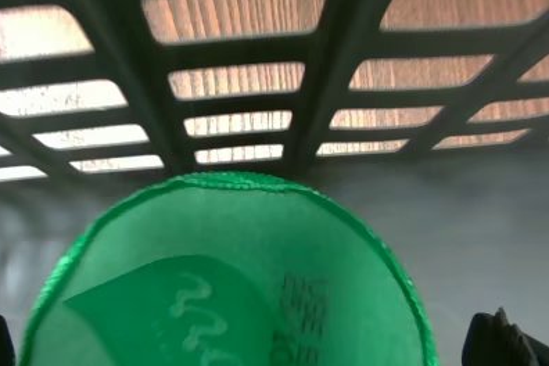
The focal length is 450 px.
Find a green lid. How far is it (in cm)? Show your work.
Location: (229, 316)
Edges: (38, 301), (419, 301)
Size in pixels = 419 - 38 = 381 px
Actual size ≈ 6.0 cm
Depth = focal length * actual size / size in pixels = 450 * 6.0 / 381 = 7.1 cm
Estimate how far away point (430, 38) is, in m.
0.076
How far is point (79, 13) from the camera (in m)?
0.062
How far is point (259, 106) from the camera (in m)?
0.098
